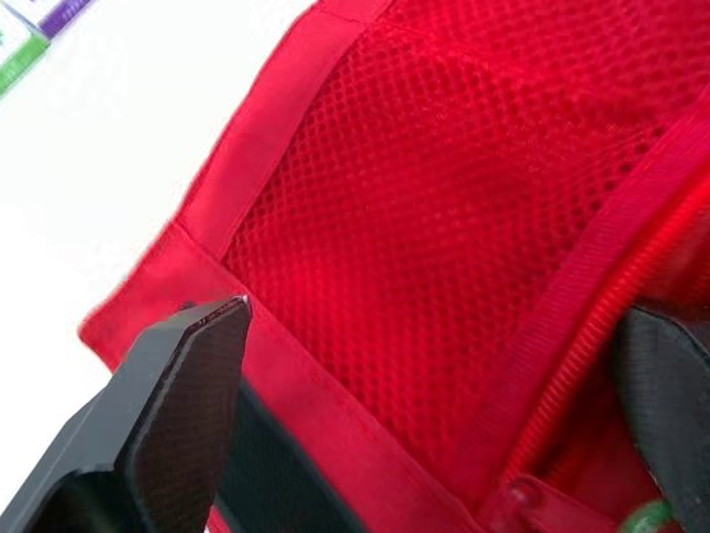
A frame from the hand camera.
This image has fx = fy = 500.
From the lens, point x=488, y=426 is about 9 cm away.
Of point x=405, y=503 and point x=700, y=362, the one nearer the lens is point x=700, y=362.
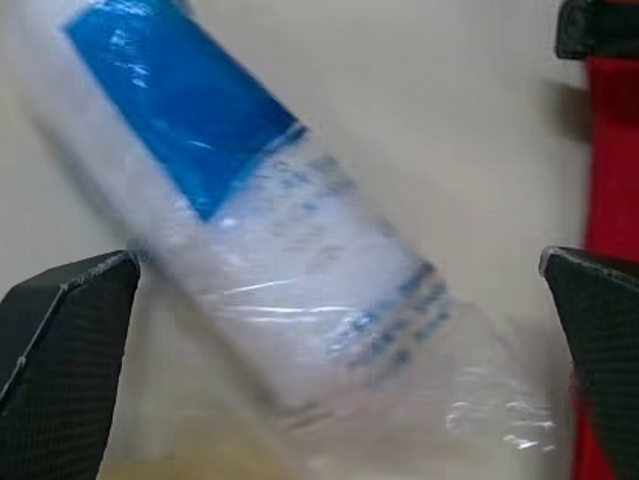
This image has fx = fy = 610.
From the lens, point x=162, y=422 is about 10 cm away.
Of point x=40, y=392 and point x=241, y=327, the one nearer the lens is point x=40, y=392.
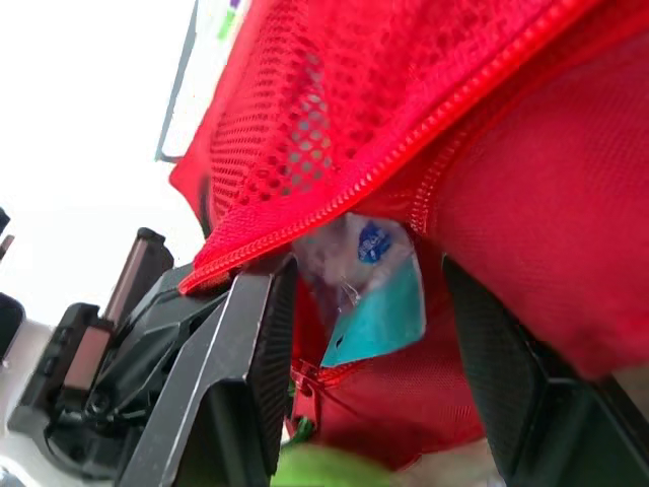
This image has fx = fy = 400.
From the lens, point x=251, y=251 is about 8 cm away.
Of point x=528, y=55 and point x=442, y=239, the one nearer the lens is point x=528, y=55.
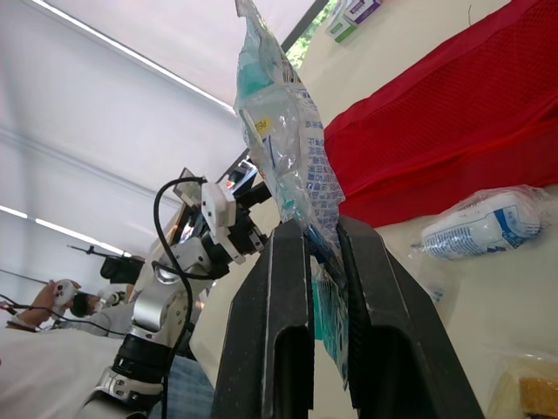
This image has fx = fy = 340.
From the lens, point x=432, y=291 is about 23 cm away.
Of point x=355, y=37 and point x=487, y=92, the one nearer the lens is point x=487, y=92.
